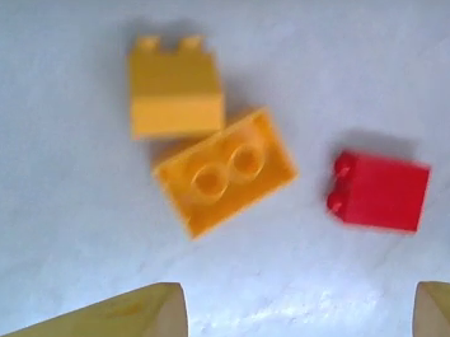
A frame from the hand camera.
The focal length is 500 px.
Operator: Someone behind the camera is looking at the yellow legos. Which way should they turn their head to see the red lego at <379, 192>, left or right?
Robot: right
Operator: Sweeping the red lego at <379, 192> away from the yellow legos means moving it which way in the image, left or right?
Robot: right
